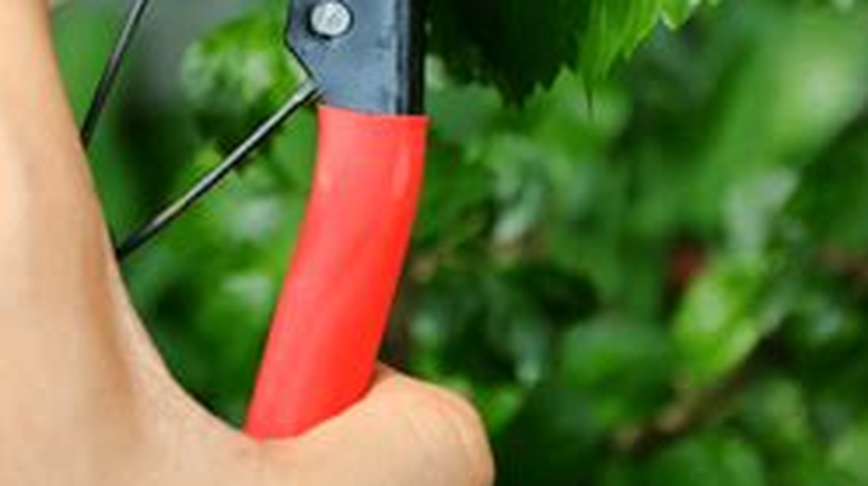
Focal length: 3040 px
Operator: How wide is the red rubber handle @ (341, 270), so I know how far to open the claw, in cm? Digits only.
Robot: 1.8
